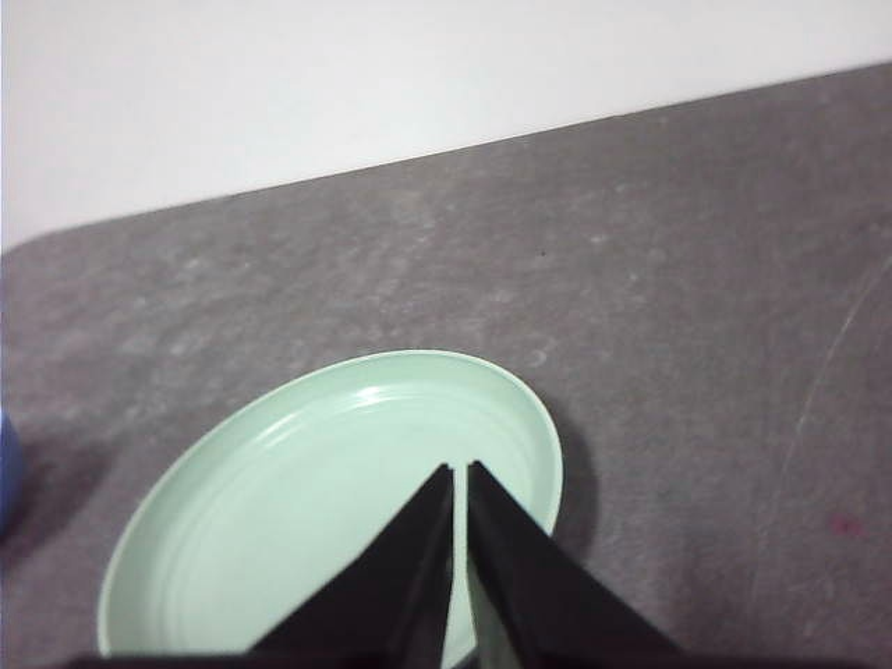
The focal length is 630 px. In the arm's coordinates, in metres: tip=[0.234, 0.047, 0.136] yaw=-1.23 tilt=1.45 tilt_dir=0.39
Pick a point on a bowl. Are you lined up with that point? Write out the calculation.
Bowl: at (7, 467)
Spot straight below the gripper: below the picture
Error right in the picture ≈ -0.282 m
Error up in the picture ≈ 0.173 m
Picture right, in the arm's axes = (cos(yaw), sin(yaw)) = (cos(-1.23), sin(-1.23)) = (0.334, -0.942)
Picture up, in the arm's axes = (-sin(yaw), cos(yaw)) = (0.942, 0.334)
Move = error right × picture right + error up × picture up = -0.282 × (0.334, -0.942) + 0.173 × (0.942, 0.334) = (0.069, 0.323) m
Goal = tip + move = (0.234, 0.047) + (0.069, 0.323) = (0.303, 0.370) m
Length of the move = √(0.069² + 0.323²) = 0.330 m
Lined up (within 0.02 m)? 0.330 ≥ 0.02, so no
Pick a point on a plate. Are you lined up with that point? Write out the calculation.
Plate: at (293, 516)
Spot straight below the gripper: below the picture
Error right in the picture ≈ -0.121 m
Error up in the picture ≈ 0.131 m
Picture right, in the arm's axes = (cos(yaw), sin(yaw)) = (cos(-1.23), sin(-1.23)) = (0.334, -0.942)
Picture up, in the arm's axes = (-sin(yaw), cos(yaw)) = (0.942, 0.334)
Move = error right × picture right + error up × picture up = -0.121 × (0.334, -0.942) + 0.131 × (0.942, 0.334) = (0.083, 0.158) m
Goal = tip + move = (0.234, 0.047) + (0.083, 0.158) = (0.317, 0.205) m
Length of the move = √(0.083² + 0.158²) = 0.178 m
Lined up (within 0.02 m)? 0.178 ≥ 0.02, so no
